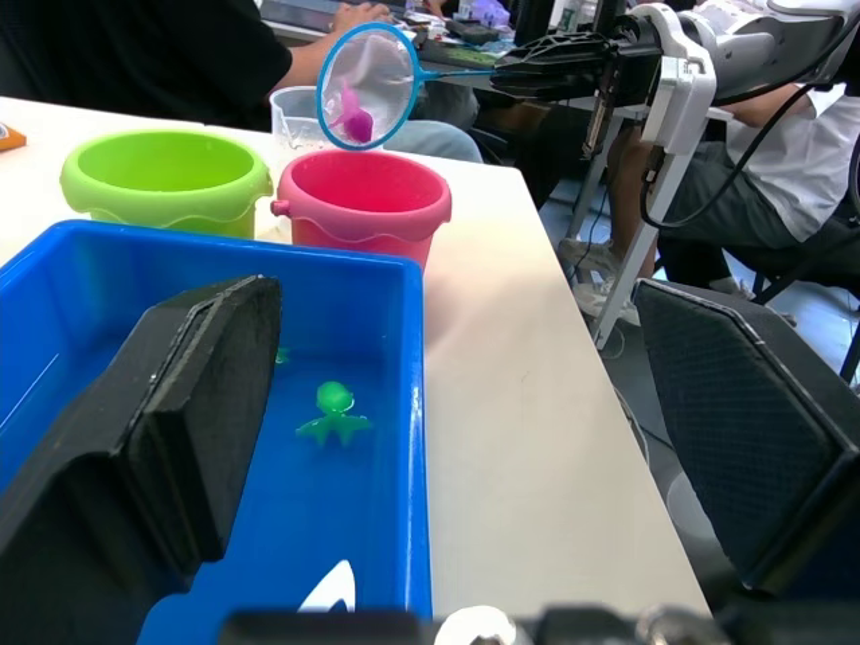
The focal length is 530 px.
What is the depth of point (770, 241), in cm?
120.1
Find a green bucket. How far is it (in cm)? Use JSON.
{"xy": [124, 171], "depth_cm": 36.0}
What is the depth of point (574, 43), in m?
0.360
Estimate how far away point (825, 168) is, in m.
1.089
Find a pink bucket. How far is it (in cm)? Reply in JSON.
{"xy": [351, 215], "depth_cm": 31.8}
